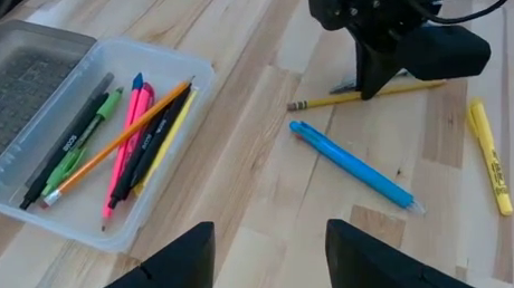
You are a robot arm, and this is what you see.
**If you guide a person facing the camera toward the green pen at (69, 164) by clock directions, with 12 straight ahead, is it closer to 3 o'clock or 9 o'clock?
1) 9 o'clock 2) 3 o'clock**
2) 3 o'clock

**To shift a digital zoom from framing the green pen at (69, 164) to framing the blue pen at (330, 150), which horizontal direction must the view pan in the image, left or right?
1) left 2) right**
2) right

